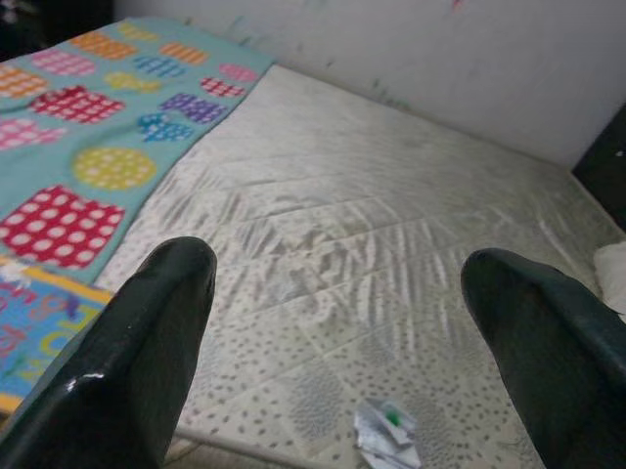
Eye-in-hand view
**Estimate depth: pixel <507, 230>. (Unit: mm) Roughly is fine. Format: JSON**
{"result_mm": 1020}

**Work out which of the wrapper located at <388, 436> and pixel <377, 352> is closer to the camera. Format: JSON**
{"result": "wrapper located at <388, 436>"}

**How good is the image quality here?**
It's rather dim and soft, with the details a little blurry.

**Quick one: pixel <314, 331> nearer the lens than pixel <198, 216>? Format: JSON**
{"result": true}

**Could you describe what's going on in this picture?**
Two dark gripper fingers reach in over a pale, patterned quilted surface that looks like a mattress. A colourful cloth lies along the left side, and a small crumpled white item rests near the front edge. A light-coloured wall with a few marks on it runs along the back.

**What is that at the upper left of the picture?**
A teal cloth with colourful patterned patches

